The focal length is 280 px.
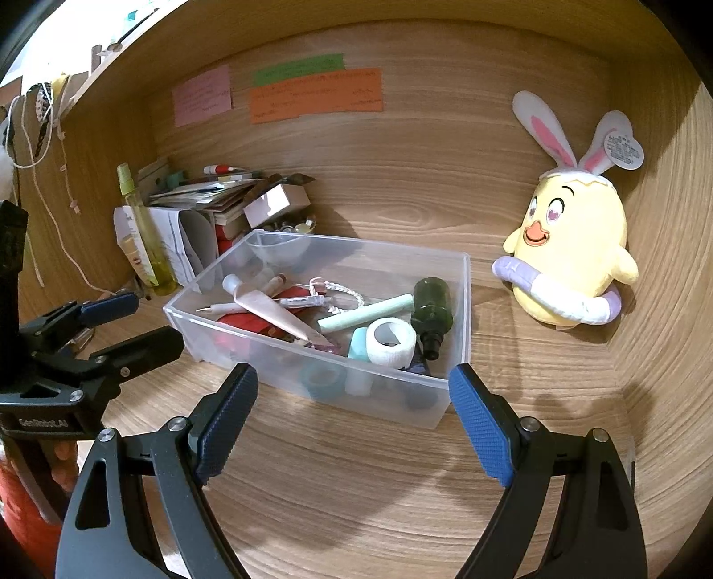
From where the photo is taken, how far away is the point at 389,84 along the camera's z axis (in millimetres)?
275

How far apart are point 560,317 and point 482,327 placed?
9.1 centimetres

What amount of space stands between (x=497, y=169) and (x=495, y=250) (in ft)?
0.41

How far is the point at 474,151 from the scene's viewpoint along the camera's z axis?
0.30 metres

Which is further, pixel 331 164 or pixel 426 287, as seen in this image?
pixel 331 164

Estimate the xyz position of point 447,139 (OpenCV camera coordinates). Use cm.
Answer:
(12.4, -20.3, 30.0)

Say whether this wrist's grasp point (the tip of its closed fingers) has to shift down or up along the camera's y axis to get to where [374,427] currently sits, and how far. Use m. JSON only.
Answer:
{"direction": "down", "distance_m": 0.070}

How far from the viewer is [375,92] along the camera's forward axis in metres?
0.29

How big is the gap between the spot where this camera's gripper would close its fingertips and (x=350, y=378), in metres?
0.05

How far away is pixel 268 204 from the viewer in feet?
1.15

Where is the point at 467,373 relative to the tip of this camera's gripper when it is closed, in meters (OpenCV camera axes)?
(0.046, -0.005, -0.027)

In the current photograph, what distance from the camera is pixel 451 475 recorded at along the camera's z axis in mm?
163

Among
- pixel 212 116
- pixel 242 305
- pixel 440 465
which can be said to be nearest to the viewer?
pixel 440 465

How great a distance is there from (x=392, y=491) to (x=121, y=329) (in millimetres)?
420

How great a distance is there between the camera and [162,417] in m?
0.21

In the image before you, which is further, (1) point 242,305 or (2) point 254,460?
(1) point 242,305

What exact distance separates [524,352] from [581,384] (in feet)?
0.25

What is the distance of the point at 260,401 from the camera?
0.23 metres

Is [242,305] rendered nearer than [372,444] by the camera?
No

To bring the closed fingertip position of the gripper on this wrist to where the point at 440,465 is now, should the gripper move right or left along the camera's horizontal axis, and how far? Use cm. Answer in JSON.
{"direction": "right", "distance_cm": 6.6}

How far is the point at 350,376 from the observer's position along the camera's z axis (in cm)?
17.4

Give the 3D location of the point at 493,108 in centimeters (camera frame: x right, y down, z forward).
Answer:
(17.9, -23.6, 25.3)

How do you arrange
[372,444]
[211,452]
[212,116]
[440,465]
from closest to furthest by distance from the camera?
[211,452], [440,465], [372,444], [212,116]

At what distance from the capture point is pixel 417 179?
13.70 inches

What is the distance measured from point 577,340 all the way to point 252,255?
0.42 m

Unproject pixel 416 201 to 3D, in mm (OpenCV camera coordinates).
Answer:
(92, -134, 367)

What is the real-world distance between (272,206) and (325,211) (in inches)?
3.70
